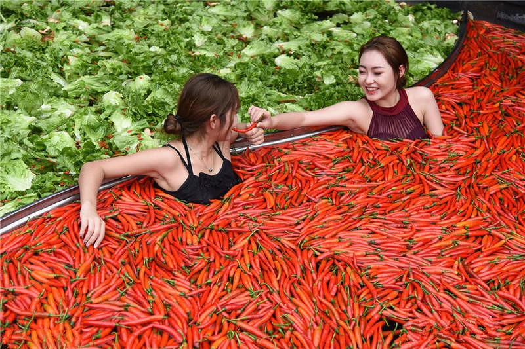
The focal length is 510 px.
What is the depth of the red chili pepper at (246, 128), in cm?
370.9
